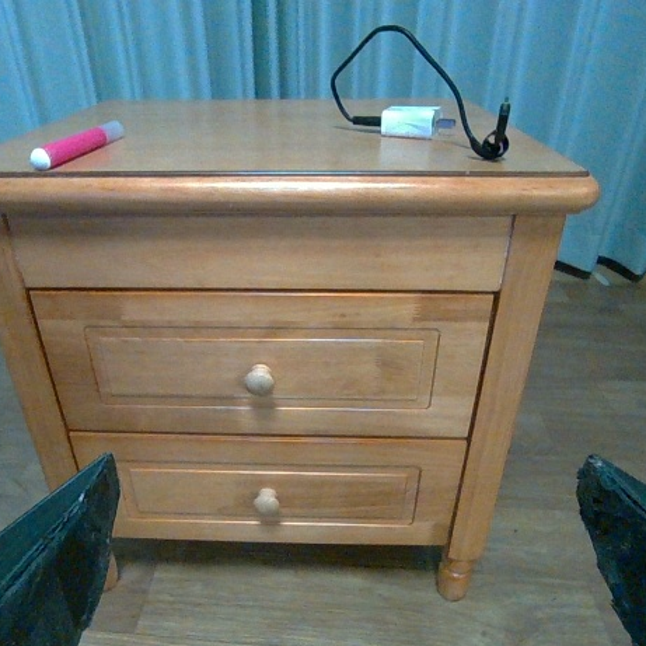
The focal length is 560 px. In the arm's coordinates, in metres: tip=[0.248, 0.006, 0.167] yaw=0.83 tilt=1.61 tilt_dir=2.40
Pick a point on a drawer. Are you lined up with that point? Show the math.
Drawer: pixel (374, 367)
Where the gripper would land, going straight down: below the picture
Gap right in the picture ~ 0.054 m
Gap up in the picture ~ 0.326 m
Picture right, in the arm's axes = (cos(yaw), sin(yaw)) = (cos(0.83), sin(0.83)) = (0.675, 0.738)
Picture up, in the arm's axes = (-sin(yaw), cos(yaw)) = (-0.738, 0.675)
Move = gap right * picture right + gap up * picture up = 0.054 * (0.675, 0.738) + 0.326 * (-0.738, 0.675) = (-0.204, 0.260) m
Target = tip + move = (0.248, 0.006) + (-0.204, 0.260) = (0.044, 0.266) m
Distance to move = sqrt((-0.204)**2 + 0.260**2) = 0.330 m
Lined up (within 0.02 m)? 0.330 >= 0.02, so no
